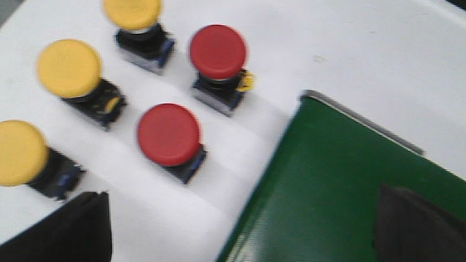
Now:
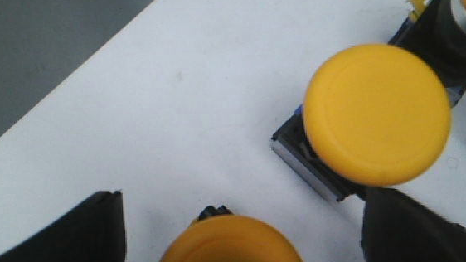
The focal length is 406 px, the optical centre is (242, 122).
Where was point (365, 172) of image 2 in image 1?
[64, 91]
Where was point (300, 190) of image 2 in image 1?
[91, 129]
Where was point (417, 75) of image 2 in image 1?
[85, 48]
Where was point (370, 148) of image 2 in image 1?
[65, 81]
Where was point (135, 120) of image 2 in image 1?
out of view
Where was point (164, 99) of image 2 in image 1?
[3, 95]
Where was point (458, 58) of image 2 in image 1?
[140, 41]
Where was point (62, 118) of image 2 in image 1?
out of view
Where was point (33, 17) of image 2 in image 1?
out of view
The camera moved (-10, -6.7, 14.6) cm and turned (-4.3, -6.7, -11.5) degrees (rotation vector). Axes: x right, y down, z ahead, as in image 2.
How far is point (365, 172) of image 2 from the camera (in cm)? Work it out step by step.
Match in image 1: (64, 91)
Lens distortion: small
Corrected for the turn = (64, 91) rotated by (4.3, 6.7, 11.5) degrees = (128, 33)
Parallax in x = 128 - 365 = -237 px
Pixels from centre = 128 - 242 = -114 px
Depth = (focal length * move right - pixels from centre * move ahead) / parallax = (406 * (-10) - (-114) * 14.6) / (-237) = (-4060 - (-1664.4)) / (-237) = -2395.6 / (-237) = 10.1 cm
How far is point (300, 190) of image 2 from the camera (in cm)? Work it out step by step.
Match in image 1: (91, 129)
Lens distortion: small
Corrected for the turn = (91, 129) rotated by (4.3, 6.7, 11.5) degrees = (147, 74)
Parallax in x = 147 - 300 = -153 px
Pixels from centre = 147 - 242 = -95 px
Depth = (focal length * move right - pixels from centre * move ahead) / parallax = (406 * (-10) - (-95) * 14.6) / (-153) = (-4060 - (-1387)) / (-153) = -2673 / (-153) = 17.5 cm
